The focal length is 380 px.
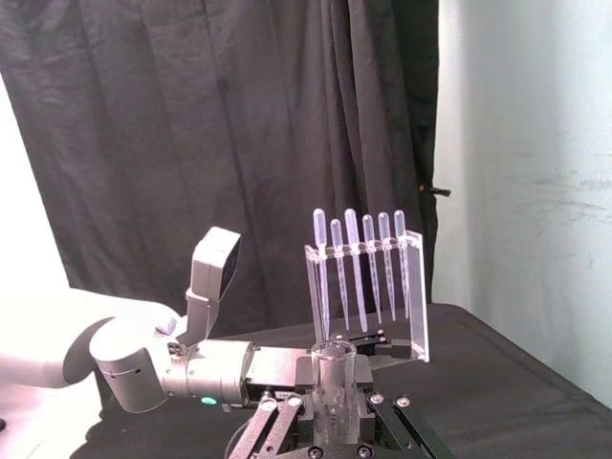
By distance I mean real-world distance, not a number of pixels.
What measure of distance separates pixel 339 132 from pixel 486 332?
59.9 cm

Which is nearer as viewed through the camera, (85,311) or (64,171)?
(85,311)

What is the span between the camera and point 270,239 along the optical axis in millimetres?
1215

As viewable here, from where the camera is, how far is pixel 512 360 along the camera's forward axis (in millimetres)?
529

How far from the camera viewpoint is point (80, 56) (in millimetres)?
1113

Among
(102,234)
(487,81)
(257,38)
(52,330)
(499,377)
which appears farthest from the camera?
(102,234)

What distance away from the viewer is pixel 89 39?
1.104 m

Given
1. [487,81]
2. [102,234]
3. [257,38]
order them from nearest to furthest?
[487,81] < [257,38] < [102,234]

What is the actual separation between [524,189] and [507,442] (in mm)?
681

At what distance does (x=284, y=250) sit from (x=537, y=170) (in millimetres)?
732

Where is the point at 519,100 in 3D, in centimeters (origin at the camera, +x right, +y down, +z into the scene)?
(48.8, -31.3, 86.7)

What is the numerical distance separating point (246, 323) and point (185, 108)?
2.354ft

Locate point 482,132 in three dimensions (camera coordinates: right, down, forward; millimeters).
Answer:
(476, -285, 1032)

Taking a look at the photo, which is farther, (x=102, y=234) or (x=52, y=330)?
(x=102, y=234)

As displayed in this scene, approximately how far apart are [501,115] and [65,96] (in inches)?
49.13

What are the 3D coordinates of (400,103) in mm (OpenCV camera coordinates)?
(202, -295, 838)

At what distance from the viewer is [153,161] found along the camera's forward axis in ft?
3.846

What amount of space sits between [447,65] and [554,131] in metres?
0.489

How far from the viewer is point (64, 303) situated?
0.398 metres

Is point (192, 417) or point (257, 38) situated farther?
point (257, 38)

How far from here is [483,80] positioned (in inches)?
39.09

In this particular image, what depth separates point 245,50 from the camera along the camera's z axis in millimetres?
1107

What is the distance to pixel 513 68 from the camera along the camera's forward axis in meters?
0.873
